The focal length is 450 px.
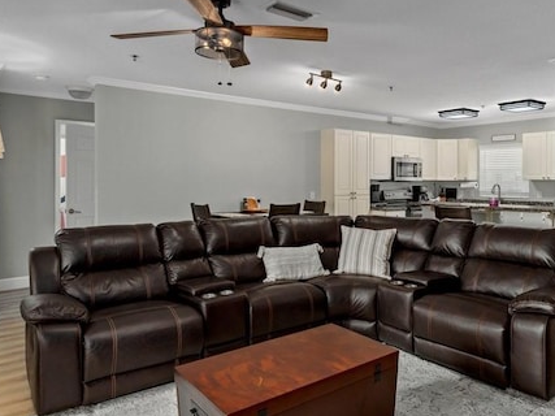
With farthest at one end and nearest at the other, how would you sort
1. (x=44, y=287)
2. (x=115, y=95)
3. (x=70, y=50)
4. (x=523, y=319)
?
(x=115, y=95) → (x=70, y=50) → (x=44, y=287) → (x=523, y=319)

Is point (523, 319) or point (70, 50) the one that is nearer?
point (523, 319)

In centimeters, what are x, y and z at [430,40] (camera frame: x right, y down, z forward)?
(130, -141, 366)

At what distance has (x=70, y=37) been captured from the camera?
12.5ft

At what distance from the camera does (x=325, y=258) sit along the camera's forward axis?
14.2 feet

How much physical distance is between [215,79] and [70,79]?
1676 mm

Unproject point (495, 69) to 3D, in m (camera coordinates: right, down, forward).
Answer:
(2.31, -1.46, 4.53)

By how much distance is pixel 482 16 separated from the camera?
10.0 feet

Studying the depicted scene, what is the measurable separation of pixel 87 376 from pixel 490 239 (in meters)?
3.08

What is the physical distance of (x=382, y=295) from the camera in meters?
3.59

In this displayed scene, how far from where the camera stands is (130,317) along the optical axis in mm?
2956

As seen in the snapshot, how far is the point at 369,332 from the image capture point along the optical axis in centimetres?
370

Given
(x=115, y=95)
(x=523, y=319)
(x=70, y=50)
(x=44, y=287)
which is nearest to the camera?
(x=523, y=319)

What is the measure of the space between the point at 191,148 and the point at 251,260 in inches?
99.9

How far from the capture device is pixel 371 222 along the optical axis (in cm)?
448

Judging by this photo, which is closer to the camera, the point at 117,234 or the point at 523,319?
the point at 523,319

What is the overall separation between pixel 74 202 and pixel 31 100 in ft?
4.74

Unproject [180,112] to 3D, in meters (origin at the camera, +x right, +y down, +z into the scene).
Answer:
(-1.26, -1.25, 5.92)

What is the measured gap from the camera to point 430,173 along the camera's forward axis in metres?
8.47

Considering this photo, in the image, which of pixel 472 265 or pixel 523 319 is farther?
pixel 472 265

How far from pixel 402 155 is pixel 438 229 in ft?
13.5

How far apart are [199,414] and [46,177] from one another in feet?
17.6

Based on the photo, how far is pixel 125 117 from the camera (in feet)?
18.1
